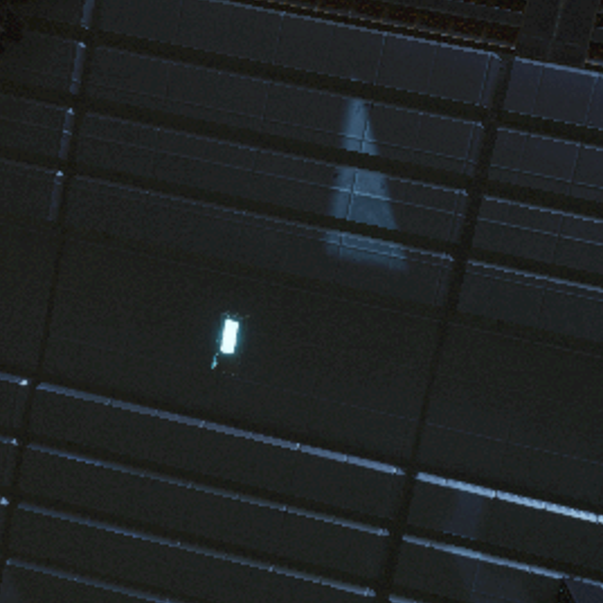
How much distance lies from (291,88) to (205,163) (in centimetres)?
162

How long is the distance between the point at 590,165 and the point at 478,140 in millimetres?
1611

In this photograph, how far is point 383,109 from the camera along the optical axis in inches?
435

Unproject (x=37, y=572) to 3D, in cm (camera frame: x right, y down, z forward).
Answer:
(-412, 431, 1132)

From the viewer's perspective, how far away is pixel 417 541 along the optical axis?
10.1 meters

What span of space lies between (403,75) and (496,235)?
2.59m

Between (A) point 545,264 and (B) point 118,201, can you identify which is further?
(B) point 118,201

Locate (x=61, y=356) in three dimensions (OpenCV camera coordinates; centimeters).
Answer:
(-364, 99, 1193)

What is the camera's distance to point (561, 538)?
9551 mm

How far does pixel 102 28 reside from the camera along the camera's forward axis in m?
12.2

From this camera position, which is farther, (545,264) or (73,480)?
(73,480)

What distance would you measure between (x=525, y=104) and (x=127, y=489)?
8093mm

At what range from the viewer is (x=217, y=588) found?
34.9 feet

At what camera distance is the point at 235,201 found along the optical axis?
11452 mm

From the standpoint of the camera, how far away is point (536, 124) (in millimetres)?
10588

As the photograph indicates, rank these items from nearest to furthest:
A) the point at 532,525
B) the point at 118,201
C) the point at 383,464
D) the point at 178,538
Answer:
the point at 532,525, the point at 383,464, the point at 178,538, the point at 118,201

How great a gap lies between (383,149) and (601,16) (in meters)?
3.69

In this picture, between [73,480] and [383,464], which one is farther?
[73,480]

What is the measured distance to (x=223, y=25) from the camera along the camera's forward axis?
11.8 metres

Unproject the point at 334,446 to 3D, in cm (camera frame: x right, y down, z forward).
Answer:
(52, 227, 1094)

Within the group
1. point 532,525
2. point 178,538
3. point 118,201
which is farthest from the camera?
point 118,201

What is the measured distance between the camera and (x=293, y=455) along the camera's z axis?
10645mm

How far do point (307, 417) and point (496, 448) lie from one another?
289 cm
